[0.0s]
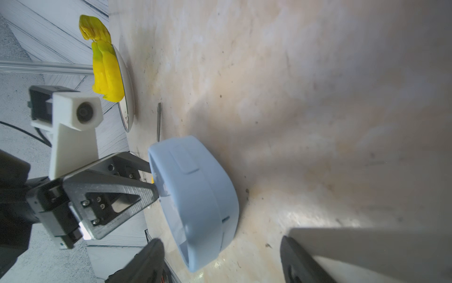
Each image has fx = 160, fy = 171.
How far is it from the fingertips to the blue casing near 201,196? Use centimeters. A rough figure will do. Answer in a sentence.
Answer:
The distance from the fingertips to the blue casing near 201,196 is 3 cm.
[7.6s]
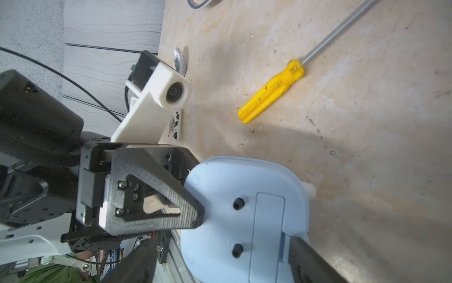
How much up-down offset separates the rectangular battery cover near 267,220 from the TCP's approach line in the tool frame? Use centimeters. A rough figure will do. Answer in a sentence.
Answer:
In the gripper frame, the vertical correction needed to align with the rectangular battery cover near 267,220 is 1 cm up.
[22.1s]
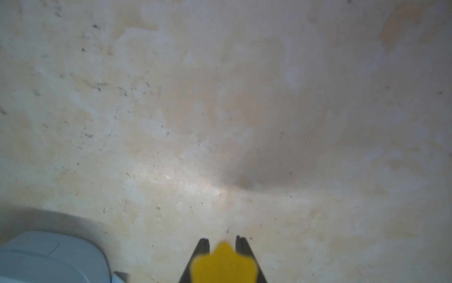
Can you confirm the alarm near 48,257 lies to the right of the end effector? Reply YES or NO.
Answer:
NO
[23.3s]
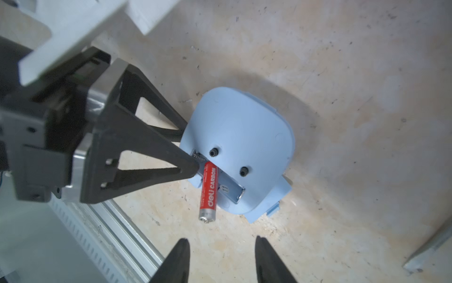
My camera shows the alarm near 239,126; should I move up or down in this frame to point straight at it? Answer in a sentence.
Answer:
To aim directly at the alarm near 239,126, the end effector must shift, in its own camera frame, up.
